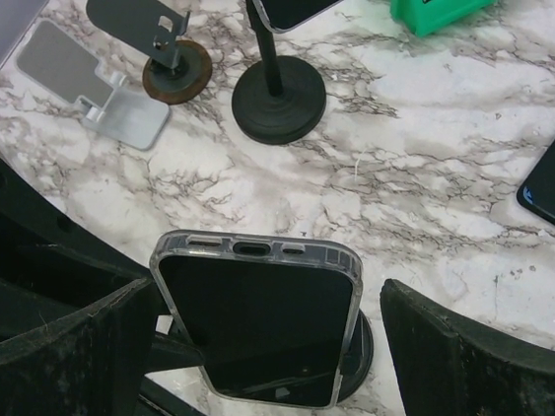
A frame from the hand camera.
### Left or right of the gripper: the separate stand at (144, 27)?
left

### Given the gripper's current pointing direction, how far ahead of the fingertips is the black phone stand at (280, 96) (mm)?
328 millimeters

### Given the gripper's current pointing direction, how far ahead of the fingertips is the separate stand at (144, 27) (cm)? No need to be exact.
36 centimeters

